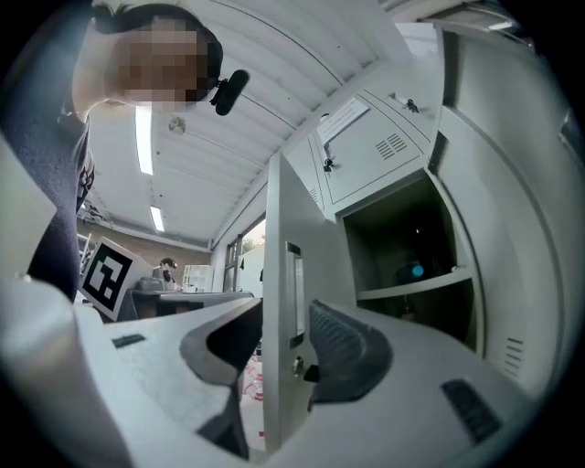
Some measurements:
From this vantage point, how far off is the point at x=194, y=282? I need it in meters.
3.37
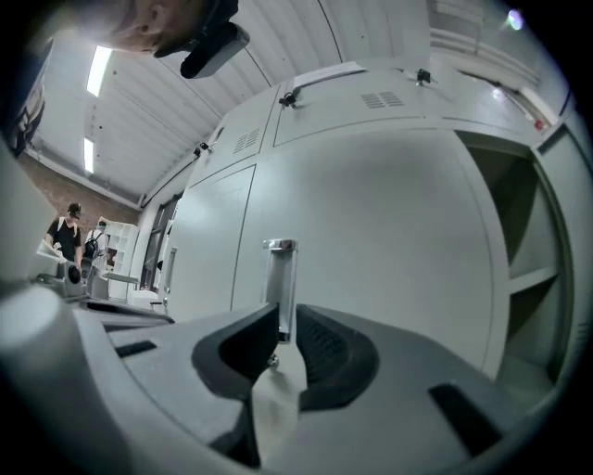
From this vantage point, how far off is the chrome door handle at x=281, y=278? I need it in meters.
0.14
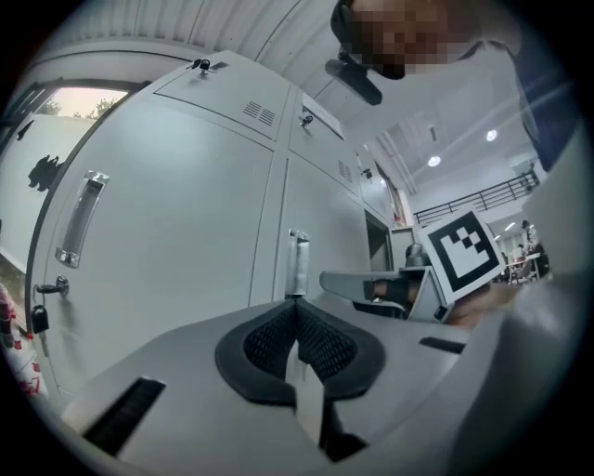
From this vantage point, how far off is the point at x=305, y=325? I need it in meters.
0.09
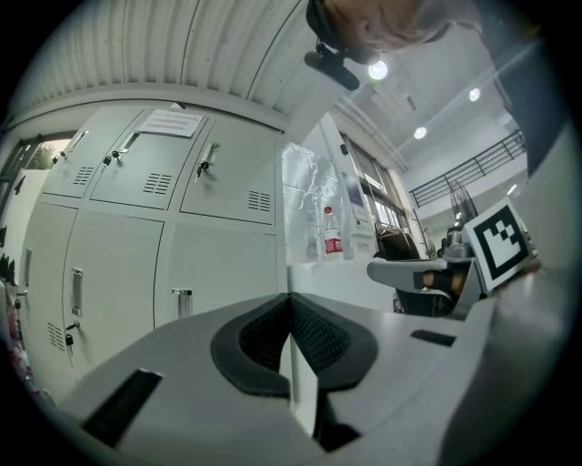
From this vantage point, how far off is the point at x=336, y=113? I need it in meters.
2.88
